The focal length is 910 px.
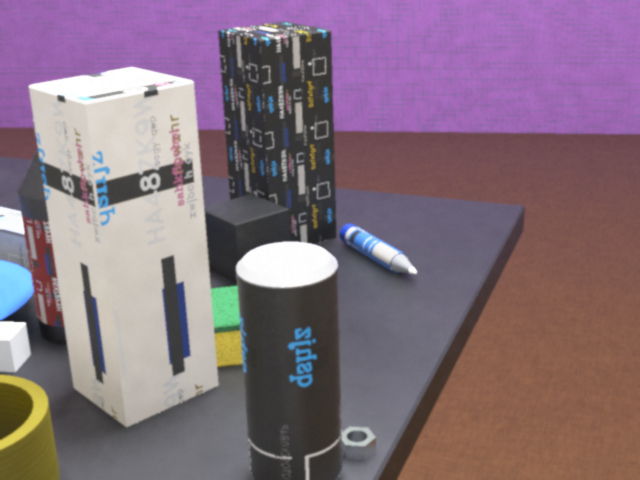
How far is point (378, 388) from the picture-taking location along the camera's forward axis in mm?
610

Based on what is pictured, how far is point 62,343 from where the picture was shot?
0.682 m

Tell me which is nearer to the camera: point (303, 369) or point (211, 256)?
point (303, 369)

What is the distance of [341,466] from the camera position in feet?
1.694

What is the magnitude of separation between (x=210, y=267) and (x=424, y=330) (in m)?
0.216

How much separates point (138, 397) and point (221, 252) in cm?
22.8

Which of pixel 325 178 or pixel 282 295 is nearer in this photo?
pixel 282 295

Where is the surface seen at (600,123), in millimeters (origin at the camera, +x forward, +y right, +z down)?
(3787, 1166, -484)

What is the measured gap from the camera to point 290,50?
0.779 m

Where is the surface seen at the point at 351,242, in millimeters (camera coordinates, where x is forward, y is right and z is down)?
(832, 29, 2)

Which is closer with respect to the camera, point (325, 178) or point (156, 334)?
point (156, 334)

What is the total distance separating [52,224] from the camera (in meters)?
0.574

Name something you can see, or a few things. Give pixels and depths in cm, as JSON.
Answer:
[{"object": "block", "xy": [242, 230], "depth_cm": 75.8}]

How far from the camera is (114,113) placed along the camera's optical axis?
0.512 metres

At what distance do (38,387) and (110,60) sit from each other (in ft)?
12.074

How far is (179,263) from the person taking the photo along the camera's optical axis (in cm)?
56.9

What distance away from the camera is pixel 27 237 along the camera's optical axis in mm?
662

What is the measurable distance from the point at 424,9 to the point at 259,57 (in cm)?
310.3
